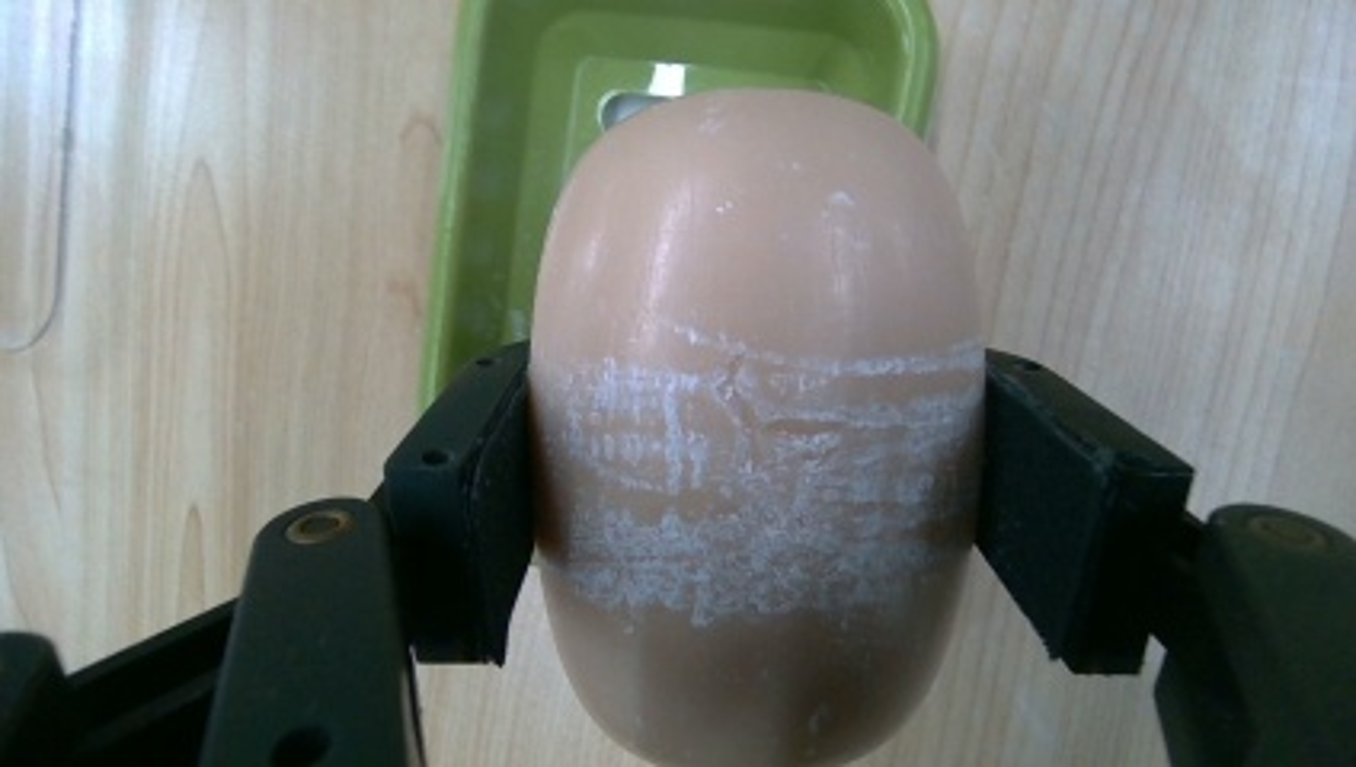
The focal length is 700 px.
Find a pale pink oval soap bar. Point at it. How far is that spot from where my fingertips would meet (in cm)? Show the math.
Where the fingertips would meet: at (740, 396), depth ≈ 11.2 cm
Pale pink oval soap bar: at (756, 375), depth ≈ 6.5 cm
Forward = object depth - fingertip depth = 6.5 - 11.2 = -4.7 cm
Right of the fingertips ≈ -0.3 cm
Down from the fingertips ≈ -0.3 cm
Distance = √(forward² + right² + down²) = √((-4.7)² + (-0.3)² + (-0.3)²) = 4.7 cm
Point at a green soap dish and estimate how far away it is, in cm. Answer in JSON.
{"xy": [567, 62], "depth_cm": 15.0}
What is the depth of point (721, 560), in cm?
6.8
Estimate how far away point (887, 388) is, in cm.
6.7
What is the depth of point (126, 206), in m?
0.189
